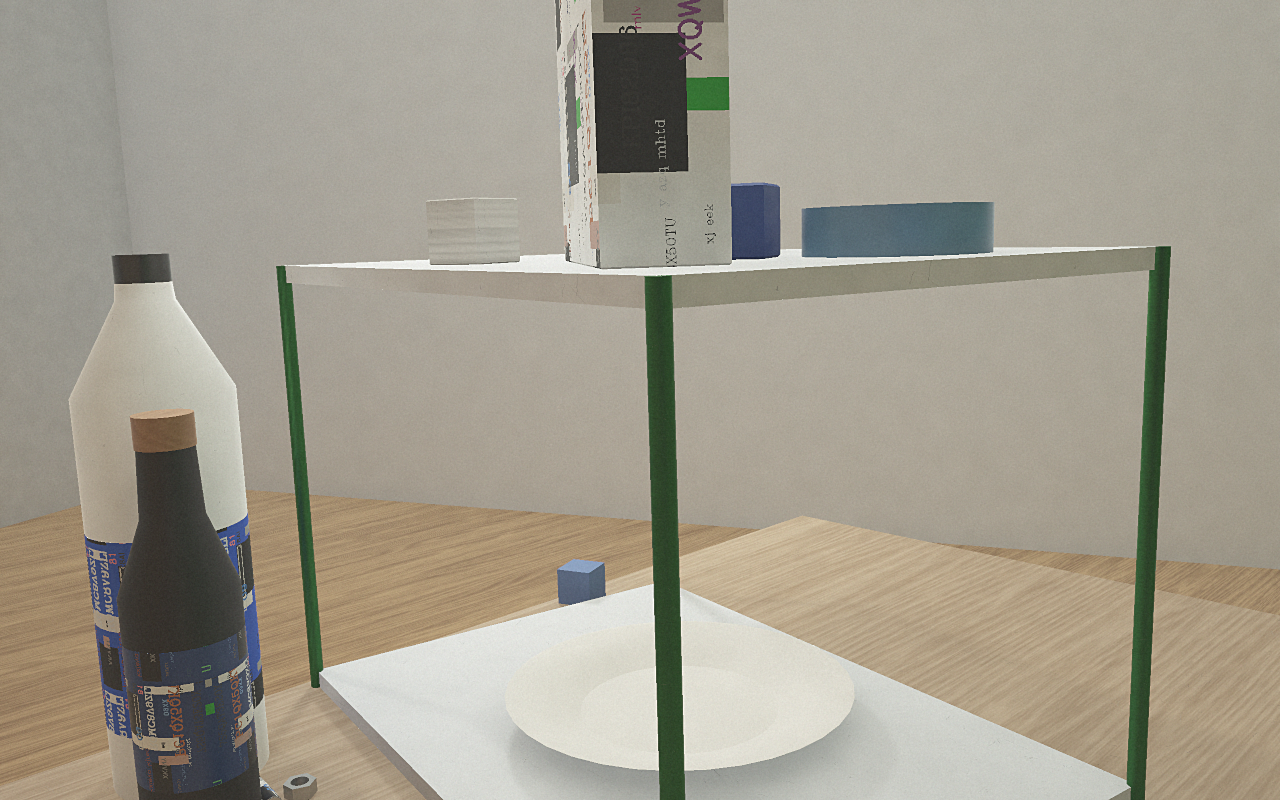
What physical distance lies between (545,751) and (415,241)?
3.344 metres

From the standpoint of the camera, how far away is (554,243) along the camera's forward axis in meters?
3.591

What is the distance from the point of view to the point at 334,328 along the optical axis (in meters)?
3.982

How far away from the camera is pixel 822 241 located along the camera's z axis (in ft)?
1.663

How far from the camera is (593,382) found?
3.618 metres

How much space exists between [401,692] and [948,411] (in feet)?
8.909

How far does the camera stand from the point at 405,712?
2.248 feet

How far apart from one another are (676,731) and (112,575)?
36.9cm

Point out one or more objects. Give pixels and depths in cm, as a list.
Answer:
- plate (724, 695): 68.6 cm
- nut (300, 787): 60.0 cm

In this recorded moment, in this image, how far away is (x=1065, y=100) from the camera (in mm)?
2944

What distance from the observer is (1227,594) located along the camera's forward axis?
108.19 inches

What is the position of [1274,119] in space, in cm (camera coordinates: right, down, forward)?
(166.6, -73.7, 276.9)

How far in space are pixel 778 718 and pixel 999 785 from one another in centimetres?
13.5

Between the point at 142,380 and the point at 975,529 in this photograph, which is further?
the point at 975,529

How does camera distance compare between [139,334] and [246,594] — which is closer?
[139,334]

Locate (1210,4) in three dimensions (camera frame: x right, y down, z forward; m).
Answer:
(1.505, -1.043, 2.781)

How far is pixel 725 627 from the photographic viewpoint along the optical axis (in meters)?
0.767

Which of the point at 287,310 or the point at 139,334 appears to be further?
the point at 287,310
